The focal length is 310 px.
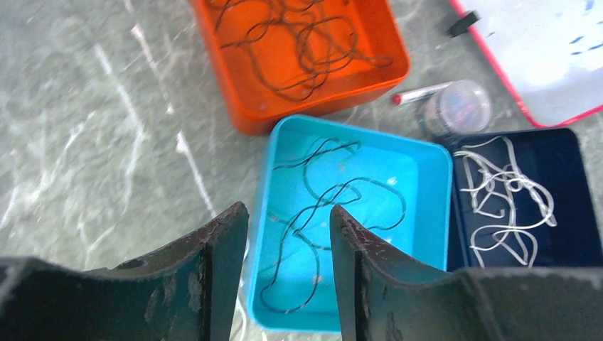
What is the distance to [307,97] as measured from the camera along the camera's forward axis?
326 mm

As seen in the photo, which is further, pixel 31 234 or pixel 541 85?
pixel 541 85

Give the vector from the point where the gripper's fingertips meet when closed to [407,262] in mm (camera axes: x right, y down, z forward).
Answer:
(33, 6, -71)

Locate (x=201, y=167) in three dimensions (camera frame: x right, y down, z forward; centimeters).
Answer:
(-9.7, -0.5, 30.2)

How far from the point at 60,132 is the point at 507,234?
19.83 inches

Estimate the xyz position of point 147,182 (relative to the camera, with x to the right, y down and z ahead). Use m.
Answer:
(-0.144, 0.010, 0.287)

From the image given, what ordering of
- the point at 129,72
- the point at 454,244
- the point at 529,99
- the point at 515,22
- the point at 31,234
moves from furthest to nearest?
the point at 529,99 > the point at 515,22 > the point at 454,244 > the point at 129,72 > the point at 31,234

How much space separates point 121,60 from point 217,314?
0.947 feet

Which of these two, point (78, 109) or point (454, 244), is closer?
point (78, 109)

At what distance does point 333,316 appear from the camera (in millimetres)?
312

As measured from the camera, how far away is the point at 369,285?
0.222 ft

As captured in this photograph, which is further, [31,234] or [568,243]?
[568,243]

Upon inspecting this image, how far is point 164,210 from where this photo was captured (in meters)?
0.288

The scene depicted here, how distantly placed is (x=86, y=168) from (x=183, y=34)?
16.0cm

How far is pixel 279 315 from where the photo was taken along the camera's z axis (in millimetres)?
288

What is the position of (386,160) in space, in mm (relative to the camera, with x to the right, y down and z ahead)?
(99, -13, 353)

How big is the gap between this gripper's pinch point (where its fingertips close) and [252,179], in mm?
170

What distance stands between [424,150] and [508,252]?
187mm

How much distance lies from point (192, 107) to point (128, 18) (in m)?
0.107

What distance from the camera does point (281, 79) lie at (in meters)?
0.330

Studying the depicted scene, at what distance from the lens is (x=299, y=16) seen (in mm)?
344

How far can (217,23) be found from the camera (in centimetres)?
31.7

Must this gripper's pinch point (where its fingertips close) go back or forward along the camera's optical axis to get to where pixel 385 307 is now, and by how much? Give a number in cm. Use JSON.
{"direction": "back", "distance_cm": 9.3}

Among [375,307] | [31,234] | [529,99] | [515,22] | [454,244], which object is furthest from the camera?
[529,99]

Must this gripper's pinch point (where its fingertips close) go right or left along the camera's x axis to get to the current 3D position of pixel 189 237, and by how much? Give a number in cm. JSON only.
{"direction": "left", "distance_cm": 2.9}

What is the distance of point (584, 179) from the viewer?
1.164 feet

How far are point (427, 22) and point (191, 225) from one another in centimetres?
37.6
